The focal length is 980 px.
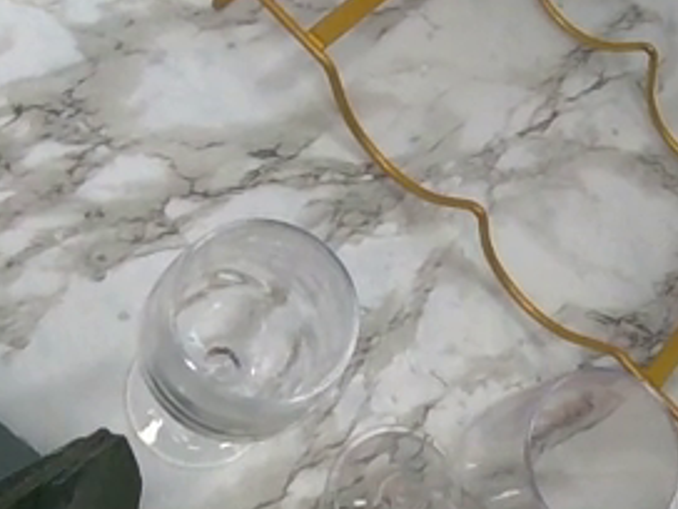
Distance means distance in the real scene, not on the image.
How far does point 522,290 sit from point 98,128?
0.23 meters

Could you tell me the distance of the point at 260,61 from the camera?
52.2 centimetres

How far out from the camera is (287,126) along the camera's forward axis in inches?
20.30

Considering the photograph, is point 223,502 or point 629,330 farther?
point 629,330

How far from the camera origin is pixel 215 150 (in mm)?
502

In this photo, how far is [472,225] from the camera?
0.53 metres

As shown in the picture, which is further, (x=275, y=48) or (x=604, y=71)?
(x=604, y=71)

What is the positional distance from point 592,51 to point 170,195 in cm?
26.3

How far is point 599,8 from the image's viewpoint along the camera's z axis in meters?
0.59

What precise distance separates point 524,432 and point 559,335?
24.8cm

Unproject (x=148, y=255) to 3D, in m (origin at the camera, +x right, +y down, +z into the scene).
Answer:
(-0.089, 0.001, 0.479)

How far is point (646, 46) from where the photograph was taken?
545 mm

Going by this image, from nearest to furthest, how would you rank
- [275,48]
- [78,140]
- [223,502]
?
[223,502] < [78,140] < [275,48]

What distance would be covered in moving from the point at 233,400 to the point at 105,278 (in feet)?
0.64

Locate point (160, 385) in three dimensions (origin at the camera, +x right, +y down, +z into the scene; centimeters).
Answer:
(-5.5, 4.2, 31.3)

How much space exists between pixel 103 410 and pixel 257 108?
0.559ft

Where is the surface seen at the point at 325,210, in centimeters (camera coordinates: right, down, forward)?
(-0.6, -2.2, 50.7)

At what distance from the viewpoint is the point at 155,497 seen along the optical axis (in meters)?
0.45

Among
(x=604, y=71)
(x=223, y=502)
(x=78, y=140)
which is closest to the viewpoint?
(x=223, y=502)

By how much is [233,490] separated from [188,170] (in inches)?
6.17

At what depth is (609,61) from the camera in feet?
1.90

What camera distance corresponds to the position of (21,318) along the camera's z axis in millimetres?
457
